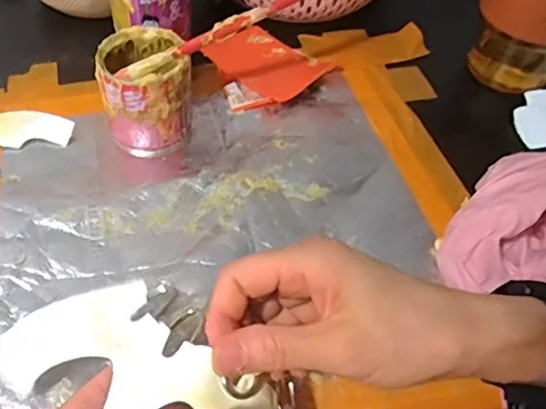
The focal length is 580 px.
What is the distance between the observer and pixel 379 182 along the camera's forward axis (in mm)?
424

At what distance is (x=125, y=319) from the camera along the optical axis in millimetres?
301

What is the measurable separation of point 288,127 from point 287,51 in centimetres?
9.2

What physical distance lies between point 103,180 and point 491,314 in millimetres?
261

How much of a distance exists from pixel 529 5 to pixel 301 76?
0.17 m

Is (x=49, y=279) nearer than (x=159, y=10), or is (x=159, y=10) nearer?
(x=49, y=279)

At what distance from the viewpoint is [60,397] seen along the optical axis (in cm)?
31.1

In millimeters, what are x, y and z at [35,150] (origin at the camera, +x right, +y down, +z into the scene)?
(-179, -41, 417)

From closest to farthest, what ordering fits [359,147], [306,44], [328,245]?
1. [328,245]
2. [359,147]
3. [306,44]

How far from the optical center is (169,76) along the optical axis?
1.256 feet

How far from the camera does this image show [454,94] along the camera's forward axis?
53.7 cm

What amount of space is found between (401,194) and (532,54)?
0.507 feet

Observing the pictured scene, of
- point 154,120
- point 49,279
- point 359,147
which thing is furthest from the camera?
point 359,147

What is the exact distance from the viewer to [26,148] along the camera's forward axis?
0.42 m

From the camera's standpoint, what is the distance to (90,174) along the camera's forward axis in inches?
15.98

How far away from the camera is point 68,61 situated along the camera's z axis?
1.591ft

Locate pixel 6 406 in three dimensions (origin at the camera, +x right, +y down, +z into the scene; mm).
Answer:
(-144, 109, 307)

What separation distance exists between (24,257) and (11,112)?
136 mm

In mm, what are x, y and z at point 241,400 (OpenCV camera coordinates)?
(-15, 88, 270)

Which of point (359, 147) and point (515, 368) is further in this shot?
point (359, 147)

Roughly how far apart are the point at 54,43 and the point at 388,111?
0.30m

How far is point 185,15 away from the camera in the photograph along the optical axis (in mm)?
449

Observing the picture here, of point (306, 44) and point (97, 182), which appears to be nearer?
point (97, 182)
